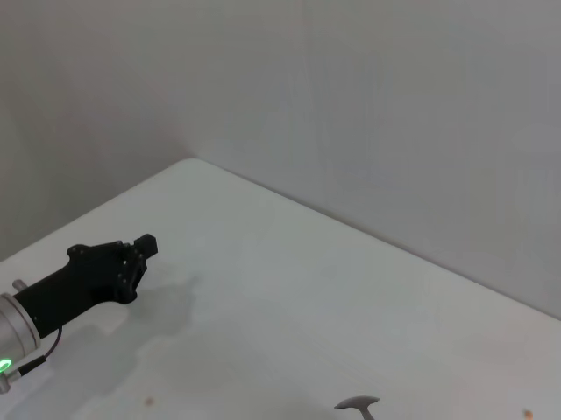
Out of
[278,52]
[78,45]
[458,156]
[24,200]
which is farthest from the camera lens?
[24,200]

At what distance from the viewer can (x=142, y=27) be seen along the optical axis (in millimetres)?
730

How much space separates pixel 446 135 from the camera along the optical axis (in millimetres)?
474

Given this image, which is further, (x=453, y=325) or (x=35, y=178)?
(x=35, y=178)

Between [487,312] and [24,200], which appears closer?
[487,312]

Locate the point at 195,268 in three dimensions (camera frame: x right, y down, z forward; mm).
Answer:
(-112, 70, 651)

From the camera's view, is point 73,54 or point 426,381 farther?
point 73,54

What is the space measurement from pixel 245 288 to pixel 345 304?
11.8 centimetres

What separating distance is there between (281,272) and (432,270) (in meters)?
0.172

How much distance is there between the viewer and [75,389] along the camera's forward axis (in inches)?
20.79

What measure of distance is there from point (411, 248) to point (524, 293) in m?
0.126

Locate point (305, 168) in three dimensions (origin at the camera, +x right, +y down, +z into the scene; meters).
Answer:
(0.023, -0.053, 0.654)

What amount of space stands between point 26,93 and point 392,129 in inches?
35.22

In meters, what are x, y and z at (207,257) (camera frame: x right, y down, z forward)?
(-0.099, 0.058, 0.665)

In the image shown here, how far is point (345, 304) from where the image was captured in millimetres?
575

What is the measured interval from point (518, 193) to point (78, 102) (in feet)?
2.659

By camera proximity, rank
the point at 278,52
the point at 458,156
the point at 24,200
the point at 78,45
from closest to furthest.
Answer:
the point at 458,156 < the point at 278,52 < the point at 78,45 < the point at 24,200

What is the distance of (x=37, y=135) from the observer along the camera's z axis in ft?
3.838

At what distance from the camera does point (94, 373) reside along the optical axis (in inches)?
21.36

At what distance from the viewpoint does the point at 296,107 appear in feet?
1.955

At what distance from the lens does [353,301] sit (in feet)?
1.893

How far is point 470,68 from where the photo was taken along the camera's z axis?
421 millimetres

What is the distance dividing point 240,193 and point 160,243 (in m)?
0.139
